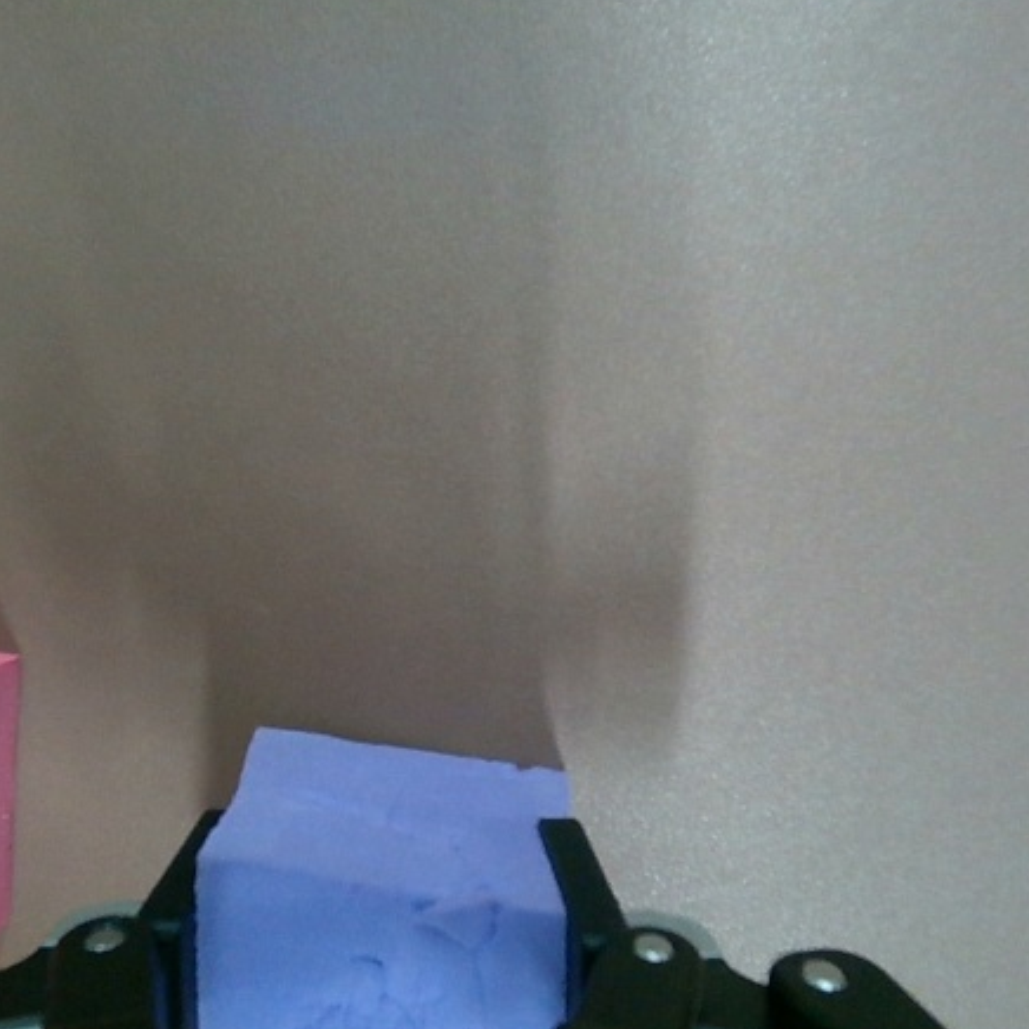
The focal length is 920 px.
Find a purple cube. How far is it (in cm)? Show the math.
Location: (376, 926)
Opposite edges: (198, 911), (565, 968)
Span in the image = √((565 − 198)² + (968 − 911)²) = 371 px
Physical span ≈ 5.0 cm
Depth = focal length × physical span ÷ span in the image = 920 × 5.0 ÷ 371 = 12.4 cm
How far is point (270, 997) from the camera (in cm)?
12.2
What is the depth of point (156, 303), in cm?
18.1
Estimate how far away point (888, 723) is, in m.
0.175
